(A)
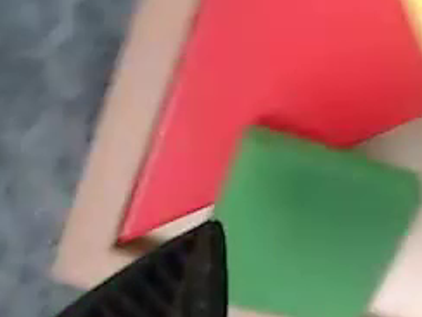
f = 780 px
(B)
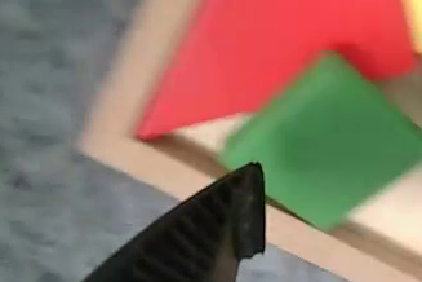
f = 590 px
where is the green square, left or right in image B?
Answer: right
